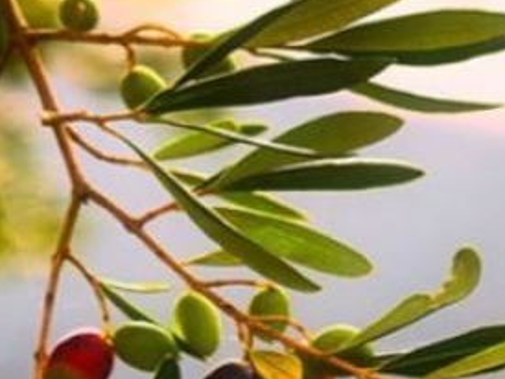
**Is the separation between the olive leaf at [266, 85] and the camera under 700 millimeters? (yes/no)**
Yes

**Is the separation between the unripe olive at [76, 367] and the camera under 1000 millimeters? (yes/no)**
Yes

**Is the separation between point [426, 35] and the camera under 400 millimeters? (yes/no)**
No

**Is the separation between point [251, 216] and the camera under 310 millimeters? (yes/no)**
No

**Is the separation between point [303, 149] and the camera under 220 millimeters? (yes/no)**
No

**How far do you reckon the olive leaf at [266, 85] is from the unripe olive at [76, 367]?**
8.1 centimeters

